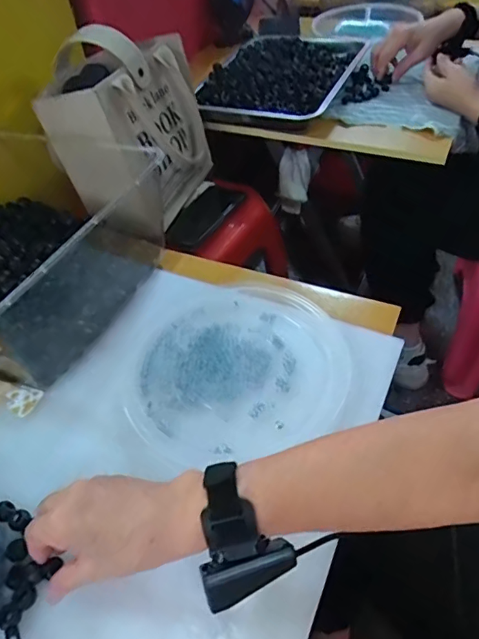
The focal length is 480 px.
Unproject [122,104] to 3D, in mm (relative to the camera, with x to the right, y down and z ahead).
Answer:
(-166, -306, 685)

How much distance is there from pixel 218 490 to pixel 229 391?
0.586ft

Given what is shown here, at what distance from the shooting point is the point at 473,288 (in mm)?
870

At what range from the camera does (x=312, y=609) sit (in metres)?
0.378

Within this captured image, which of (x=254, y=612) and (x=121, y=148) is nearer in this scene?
(x=254, y=612)

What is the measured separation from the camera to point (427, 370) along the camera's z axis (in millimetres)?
1033

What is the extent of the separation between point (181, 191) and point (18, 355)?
416mm

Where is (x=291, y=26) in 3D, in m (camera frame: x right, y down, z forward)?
(0.151, -0.853, 1.404)

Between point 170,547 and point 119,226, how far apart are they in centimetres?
50.5

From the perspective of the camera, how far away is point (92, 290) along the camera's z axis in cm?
60.2

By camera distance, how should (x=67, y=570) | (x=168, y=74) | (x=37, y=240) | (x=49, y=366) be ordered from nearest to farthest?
(x=67, y=570) → (x=49, y=366) → (x=37, y=240) → (x=168, y=74)

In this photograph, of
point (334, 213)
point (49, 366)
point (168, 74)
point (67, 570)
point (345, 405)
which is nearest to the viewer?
point (67, 570)

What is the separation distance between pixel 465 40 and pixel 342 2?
369mm

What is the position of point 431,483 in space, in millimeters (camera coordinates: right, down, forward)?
(128, 109, 321)

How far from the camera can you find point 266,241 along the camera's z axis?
0.880 meters

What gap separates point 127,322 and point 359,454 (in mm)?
361

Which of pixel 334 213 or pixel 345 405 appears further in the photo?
pixel 334 213

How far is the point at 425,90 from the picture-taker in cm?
82.8

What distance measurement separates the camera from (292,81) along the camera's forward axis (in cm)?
86.2

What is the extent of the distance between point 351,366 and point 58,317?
1.151ft

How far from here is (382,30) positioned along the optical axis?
105.1 centimetres

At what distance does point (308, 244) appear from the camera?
1213 millimetres
